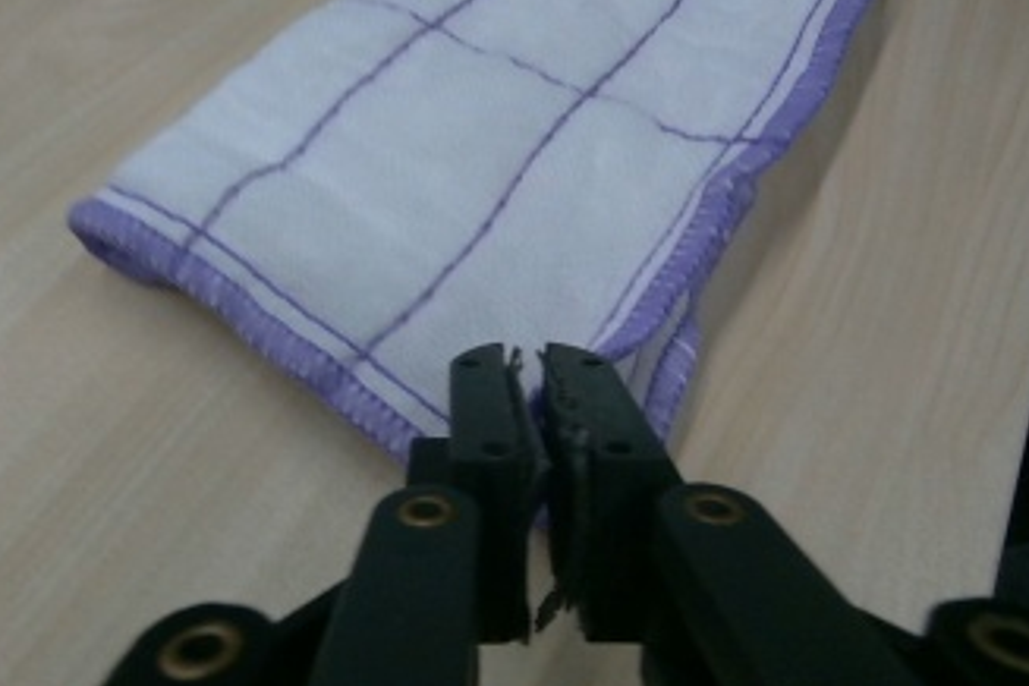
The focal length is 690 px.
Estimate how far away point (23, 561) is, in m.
0.121
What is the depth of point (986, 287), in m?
0.144
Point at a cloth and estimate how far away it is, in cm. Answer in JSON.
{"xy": [454, 180], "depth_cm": 15.4}
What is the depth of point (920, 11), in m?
0.192
